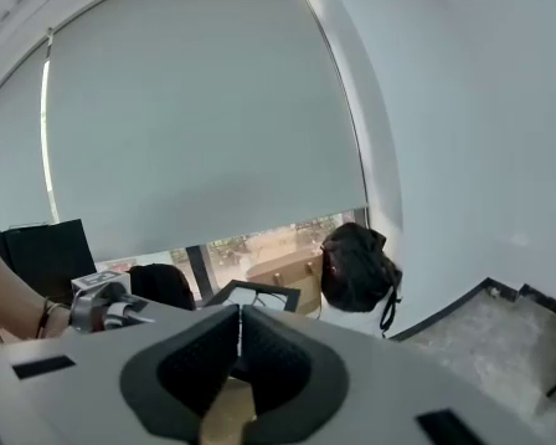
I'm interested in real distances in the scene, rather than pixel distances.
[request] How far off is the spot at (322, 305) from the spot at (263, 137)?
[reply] 81.2 centimeters or so.
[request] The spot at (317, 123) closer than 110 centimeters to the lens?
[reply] Yes.
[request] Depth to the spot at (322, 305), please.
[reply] Somewhere near 86.8 centimeters.
